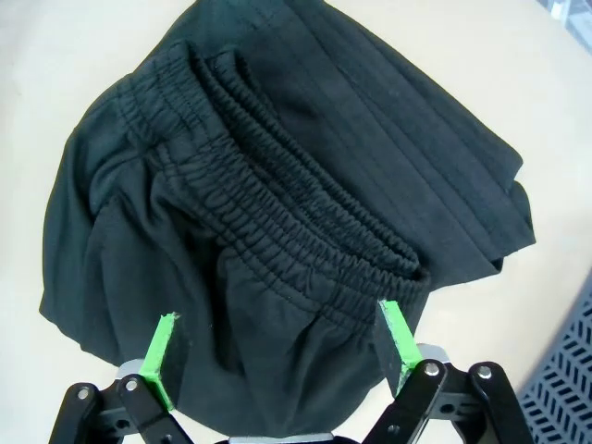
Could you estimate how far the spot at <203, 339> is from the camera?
6.3 inches.
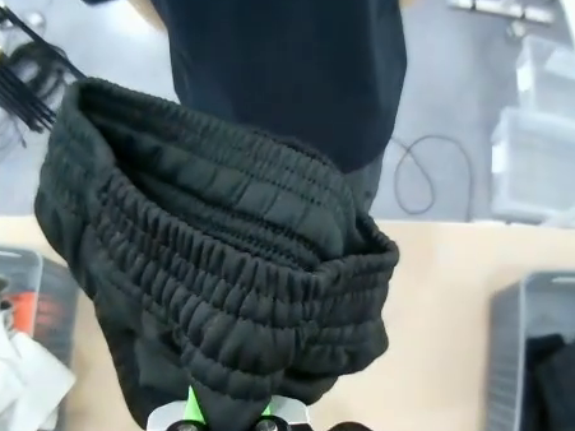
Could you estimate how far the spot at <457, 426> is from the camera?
22.4 inches.
